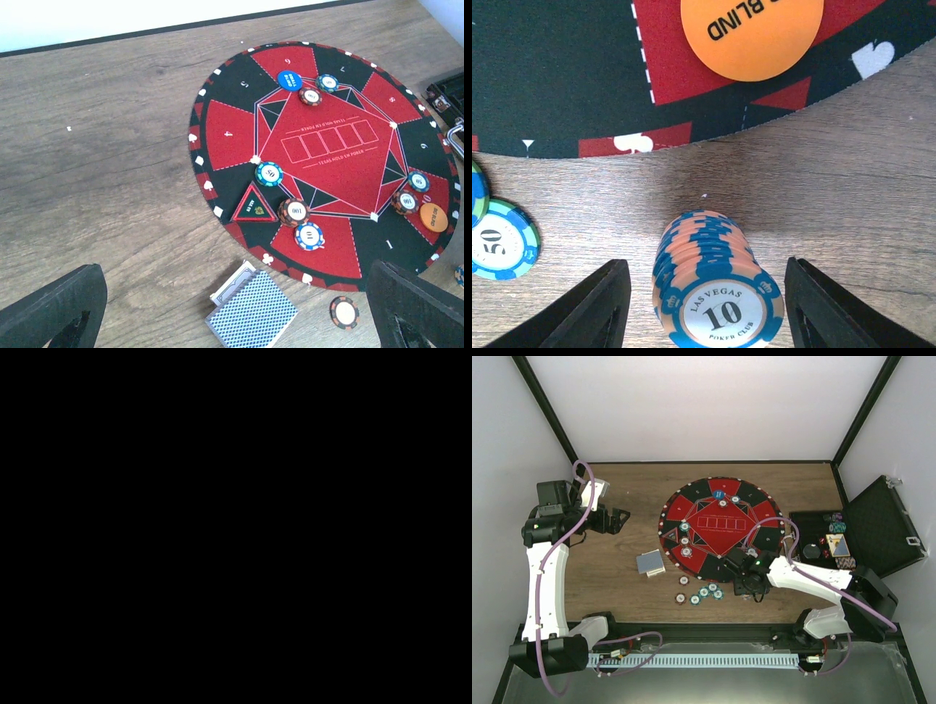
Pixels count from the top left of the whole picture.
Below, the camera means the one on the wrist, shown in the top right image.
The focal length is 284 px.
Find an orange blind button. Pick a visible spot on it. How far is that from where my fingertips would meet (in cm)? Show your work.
Where the fingertips would meet: at (707, 276), depth ≈ 9.5 cm
Orange blind button: at (752, 29), depth ≈ 9.8 cm
Forward = object depth - fingertip depth = 9.8 - 9.5 = 0.3 cm
Right of the fingertips ≈ 1.6 cm
Down from the fingertips ≈ -8.5 cm
Total distance = sqrt(forward^2 + right^2 + down^2) = sqrt(0.3^2 + 1.6^2 + (-8.5)^2) = 8.7 cm
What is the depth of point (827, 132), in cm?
11.5
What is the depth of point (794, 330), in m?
0.09
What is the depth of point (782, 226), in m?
0.13
